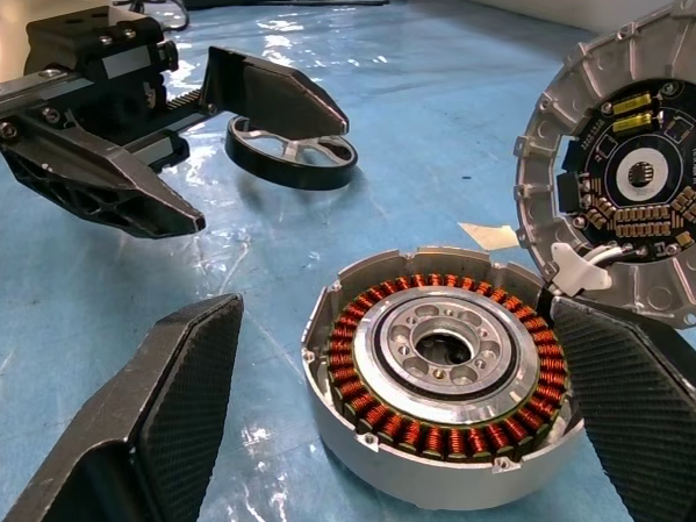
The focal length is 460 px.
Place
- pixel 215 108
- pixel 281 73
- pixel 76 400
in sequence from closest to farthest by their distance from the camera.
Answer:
pixel 76 400, pixel 281 73, pixel 215 108

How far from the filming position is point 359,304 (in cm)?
16.4

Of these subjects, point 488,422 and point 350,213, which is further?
point 350,213

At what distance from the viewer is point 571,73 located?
0.132 m

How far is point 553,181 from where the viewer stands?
149 mm

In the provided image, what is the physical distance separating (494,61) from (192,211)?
0.489m

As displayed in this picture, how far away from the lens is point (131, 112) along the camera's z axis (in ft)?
0.612

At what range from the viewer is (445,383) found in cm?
13.6

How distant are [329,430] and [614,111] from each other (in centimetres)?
12.1

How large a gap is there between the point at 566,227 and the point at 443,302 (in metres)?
0.047

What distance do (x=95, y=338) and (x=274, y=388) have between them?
8.1 centimetres

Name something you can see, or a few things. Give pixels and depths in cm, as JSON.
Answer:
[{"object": "spoked rotor", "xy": [289, 152], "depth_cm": 28.2}]

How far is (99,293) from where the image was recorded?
21.1 cm

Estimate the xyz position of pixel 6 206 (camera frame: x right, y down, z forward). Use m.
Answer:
(-0.210, -0.034, 0.281)

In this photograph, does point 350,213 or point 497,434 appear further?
point 350,213

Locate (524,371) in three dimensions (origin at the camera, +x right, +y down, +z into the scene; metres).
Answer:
(0.053, 0.033, 0.138)

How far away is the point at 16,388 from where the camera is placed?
168mm

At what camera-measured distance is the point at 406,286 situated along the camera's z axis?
17.1 cm
